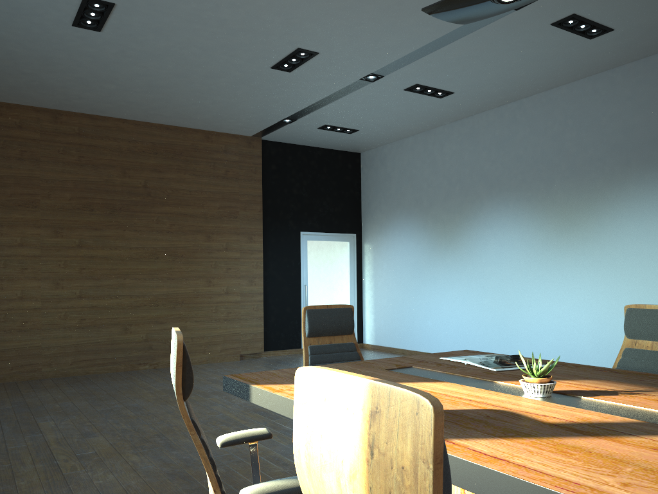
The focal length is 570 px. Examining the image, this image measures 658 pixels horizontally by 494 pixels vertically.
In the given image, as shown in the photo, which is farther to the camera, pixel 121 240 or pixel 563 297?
pixel 121 240

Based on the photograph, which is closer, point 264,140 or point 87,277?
point 87,277

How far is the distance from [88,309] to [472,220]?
18.7ft

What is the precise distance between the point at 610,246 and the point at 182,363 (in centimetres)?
620

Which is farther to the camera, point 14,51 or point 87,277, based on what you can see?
point 87,277

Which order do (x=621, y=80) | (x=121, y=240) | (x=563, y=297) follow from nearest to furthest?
(x=621, y=80), (x=563, y=297), (x=121, y=240)

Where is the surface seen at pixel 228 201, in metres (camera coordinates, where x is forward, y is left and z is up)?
(9.27, 1.64, 1.18)

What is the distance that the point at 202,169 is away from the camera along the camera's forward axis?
904 cm

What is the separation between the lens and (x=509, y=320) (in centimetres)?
790

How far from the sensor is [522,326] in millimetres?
7706

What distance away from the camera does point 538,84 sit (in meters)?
7.14

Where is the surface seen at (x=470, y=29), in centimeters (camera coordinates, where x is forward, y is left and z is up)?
(556, -138, 238)

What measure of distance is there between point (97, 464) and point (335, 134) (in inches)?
265

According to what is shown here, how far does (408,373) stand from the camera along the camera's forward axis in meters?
2.98

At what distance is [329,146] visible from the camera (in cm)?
1033

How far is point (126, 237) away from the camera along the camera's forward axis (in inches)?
330

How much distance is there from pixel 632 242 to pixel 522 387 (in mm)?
4892

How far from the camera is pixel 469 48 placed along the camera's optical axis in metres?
6.00

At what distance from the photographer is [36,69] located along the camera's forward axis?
21.1 feet

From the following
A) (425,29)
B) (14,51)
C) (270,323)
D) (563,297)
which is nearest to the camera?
(425,29)

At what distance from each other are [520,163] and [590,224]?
1.36m

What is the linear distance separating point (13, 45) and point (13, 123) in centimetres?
213

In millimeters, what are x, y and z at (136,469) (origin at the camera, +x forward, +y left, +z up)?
(3934, 1330, -1352)
